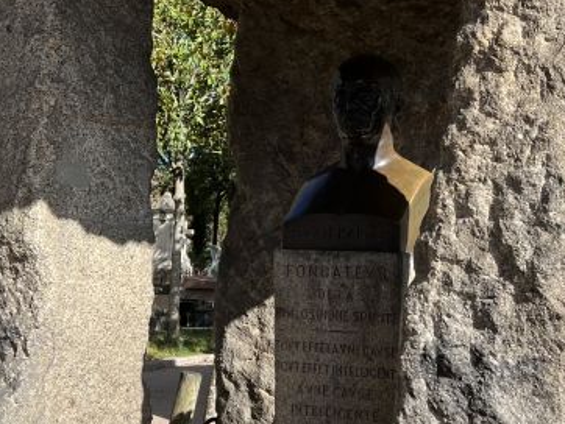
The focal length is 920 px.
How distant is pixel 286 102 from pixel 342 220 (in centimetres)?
132

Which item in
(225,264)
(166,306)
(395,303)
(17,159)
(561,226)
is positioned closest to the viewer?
(561,226)

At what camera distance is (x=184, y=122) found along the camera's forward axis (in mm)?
17252

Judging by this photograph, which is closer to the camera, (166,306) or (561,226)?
(561,226)

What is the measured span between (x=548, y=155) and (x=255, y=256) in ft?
8.25

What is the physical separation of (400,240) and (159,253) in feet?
107

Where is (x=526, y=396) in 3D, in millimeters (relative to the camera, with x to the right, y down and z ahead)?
(588, 445, 2172)

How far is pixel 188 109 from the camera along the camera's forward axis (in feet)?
56.0

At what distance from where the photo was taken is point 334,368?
142 inches

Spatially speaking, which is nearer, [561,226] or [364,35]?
[561,226]

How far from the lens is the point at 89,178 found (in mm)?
3146

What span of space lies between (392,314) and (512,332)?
1.33 metres

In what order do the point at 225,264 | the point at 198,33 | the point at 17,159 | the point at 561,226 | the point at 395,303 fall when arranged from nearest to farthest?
1. the point at 561,226
2. the point at 17,159
3. the point at 395,303
4. the point at 225,264
5. the point at 198,33

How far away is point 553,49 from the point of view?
7.48ft

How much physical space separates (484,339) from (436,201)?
38cm

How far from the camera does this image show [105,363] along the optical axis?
3.18 meters

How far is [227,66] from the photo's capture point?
17.3 meters

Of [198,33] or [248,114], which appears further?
[198,33]

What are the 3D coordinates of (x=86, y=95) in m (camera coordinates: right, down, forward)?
(-0.66, -0.39, 3.14)

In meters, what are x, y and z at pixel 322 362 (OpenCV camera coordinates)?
(0.16, 0.60, 3.63)

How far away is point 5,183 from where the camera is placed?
9.84 ft

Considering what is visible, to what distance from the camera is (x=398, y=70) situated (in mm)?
4640

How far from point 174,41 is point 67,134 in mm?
13758
